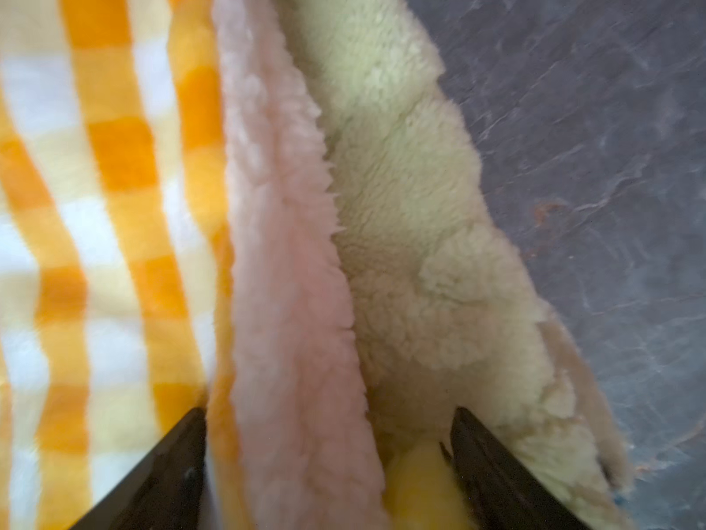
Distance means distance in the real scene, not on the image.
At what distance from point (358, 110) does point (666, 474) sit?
25.3 cm

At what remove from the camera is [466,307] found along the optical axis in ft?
0.34

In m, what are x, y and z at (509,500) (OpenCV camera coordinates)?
(0.033, 0.046, 0.066)

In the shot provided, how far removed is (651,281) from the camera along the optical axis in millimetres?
182

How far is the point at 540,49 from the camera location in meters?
0.18

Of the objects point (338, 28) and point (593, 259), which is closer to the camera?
point (338, 28)

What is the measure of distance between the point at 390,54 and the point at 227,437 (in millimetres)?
117

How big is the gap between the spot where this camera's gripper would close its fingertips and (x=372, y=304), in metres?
0.04

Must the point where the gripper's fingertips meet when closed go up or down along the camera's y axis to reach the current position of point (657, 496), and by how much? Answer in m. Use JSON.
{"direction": "down", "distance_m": 0.075}

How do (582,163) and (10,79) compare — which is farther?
(582,163)

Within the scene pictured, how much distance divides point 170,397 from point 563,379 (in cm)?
13.0

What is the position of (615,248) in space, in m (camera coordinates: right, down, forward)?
(0.151, -0.009, 0.183)

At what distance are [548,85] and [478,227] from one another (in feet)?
0.46

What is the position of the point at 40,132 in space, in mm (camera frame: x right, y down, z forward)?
(-88, -35, 76)

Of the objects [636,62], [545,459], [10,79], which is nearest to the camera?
[10,79]

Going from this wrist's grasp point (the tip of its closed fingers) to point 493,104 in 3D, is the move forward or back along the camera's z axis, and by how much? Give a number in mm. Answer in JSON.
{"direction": "forward", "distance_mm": 91}

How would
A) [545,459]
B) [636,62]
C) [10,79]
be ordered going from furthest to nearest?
1. [636,62]
2. [545,459]
3. [10,79]

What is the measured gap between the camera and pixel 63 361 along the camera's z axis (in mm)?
90

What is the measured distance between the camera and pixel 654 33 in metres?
0.18

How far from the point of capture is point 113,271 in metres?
0.09

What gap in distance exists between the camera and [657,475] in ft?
0.61

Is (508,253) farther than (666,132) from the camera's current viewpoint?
No

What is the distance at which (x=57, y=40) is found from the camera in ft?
0.24

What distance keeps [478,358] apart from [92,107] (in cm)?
13.6

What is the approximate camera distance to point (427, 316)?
0.10 meters

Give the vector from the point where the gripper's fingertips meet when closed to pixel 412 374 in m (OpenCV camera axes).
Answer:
(0.027, -0.014, 0.010)

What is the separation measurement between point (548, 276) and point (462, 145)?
0.12 metres
